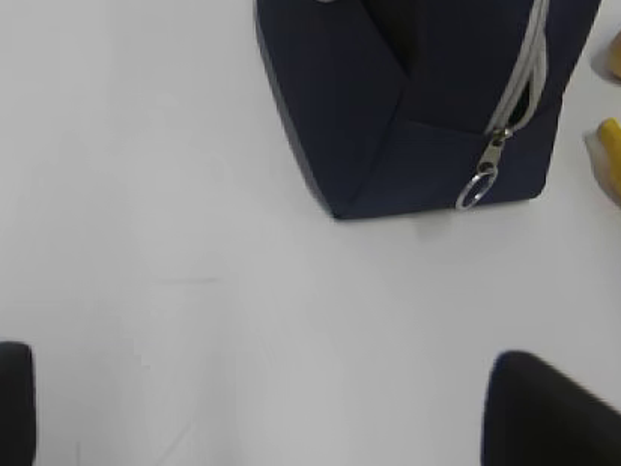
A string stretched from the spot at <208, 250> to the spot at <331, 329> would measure 3.2 inches.
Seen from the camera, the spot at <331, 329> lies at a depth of 15.0 inches.
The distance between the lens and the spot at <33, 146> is 17.3 inches.
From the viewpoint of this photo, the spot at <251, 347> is 14.5 inches away.
